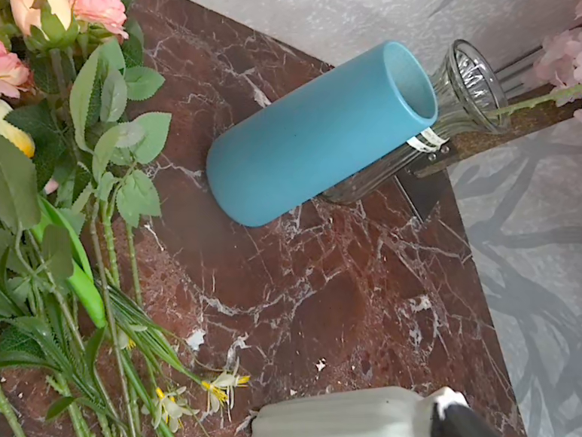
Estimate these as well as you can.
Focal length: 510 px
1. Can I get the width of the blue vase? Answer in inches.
Around 3.3 inches.
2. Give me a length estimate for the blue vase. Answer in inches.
Around 8.6 inches.
